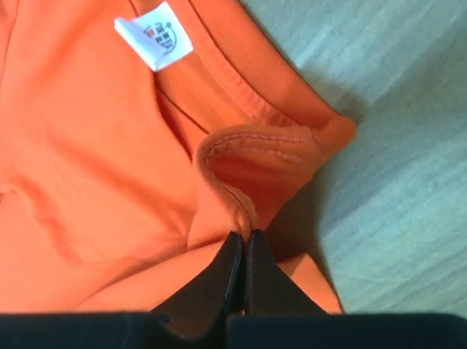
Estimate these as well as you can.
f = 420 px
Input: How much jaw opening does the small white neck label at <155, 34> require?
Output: approx. 2.3 centimetres
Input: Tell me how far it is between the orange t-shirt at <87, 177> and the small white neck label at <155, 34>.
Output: approx. 11.3 centimetres
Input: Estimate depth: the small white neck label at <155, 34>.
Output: approx. 18.9 centimetres
